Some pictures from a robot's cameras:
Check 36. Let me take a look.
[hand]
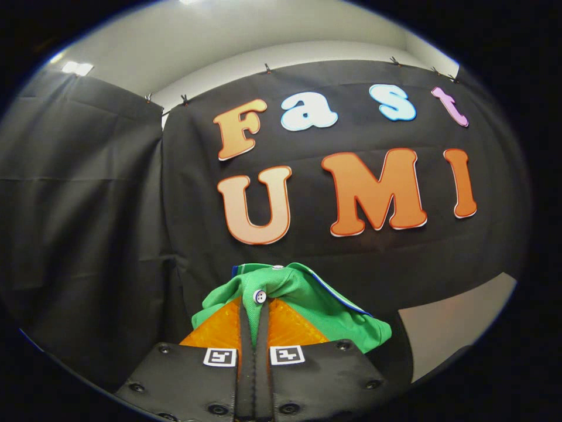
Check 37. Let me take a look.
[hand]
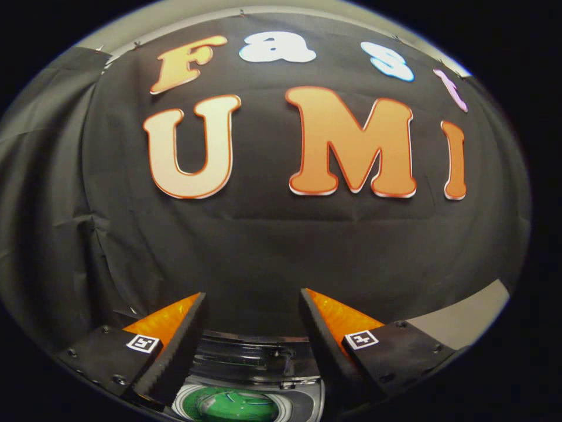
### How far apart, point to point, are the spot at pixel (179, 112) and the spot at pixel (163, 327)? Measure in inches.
23.5

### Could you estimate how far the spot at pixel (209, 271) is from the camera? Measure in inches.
21.6

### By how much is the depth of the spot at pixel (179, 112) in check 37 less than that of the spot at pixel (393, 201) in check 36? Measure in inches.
6.8

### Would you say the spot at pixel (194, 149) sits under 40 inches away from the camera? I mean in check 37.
Yes

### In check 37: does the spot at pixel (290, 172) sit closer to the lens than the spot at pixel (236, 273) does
Yes

